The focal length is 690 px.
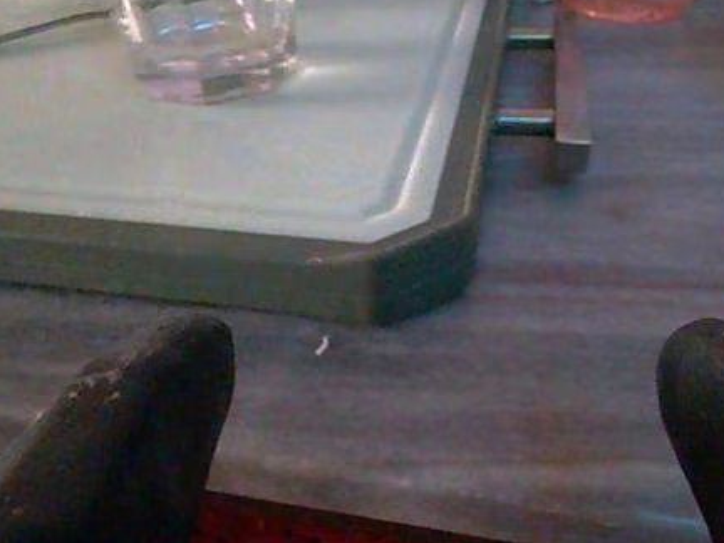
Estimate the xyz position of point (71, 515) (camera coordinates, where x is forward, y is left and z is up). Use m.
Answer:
(0.061, 0.026, -0.022)

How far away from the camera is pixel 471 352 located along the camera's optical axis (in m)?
0.165

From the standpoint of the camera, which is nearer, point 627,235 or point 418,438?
point 418,438

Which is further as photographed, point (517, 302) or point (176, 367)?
point (517, 302)

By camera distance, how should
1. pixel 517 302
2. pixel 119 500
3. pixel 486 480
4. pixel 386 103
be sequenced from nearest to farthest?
pixel 119 500
pixel 486 480
pixel 517 302
pixel 386 103

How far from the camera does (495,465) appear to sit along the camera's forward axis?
0.140 m

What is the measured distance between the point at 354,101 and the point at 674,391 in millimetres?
168

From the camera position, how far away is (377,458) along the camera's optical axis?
14.4cm

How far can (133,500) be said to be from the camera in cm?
6.9

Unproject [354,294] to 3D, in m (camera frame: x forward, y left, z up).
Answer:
(0.168, 0.002, -0.006)

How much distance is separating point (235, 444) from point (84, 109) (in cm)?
14.4

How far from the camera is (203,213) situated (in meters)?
0.181

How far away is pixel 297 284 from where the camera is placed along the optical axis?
0.170 m

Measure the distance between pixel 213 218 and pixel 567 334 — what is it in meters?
0.095

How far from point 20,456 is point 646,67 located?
1.009 ft

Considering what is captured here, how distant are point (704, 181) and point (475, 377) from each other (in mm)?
121

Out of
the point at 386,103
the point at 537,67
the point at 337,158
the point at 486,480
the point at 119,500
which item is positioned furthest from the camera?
the point at 537,67

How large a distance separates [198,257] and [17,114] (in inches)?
4.33

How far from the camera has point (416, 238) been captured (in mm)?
167

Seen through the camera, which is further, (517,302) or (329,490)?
(517,302)

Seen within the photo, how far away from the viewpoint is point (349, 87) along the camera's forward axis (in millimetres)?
246

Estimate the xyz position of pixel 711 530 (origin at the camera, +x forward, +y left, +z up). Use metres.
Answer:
(0.082, -0.045, -0.033)

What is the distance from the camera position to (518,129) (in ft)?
0.769
